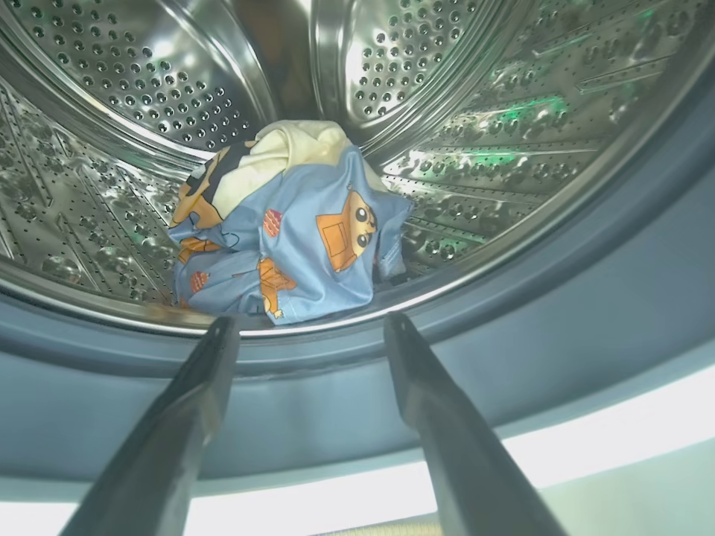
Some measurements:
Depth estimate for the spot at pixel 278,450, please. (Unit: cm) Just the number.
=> 16
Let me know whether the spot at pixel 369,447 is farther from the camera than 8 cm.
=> Yep
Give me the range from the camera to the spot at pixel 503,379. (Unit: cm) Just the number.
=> 15
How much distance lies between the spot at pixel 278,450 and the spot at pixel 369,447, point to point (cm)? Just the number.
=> 4
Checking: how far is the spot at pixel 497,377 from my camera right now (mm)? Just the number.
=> 152
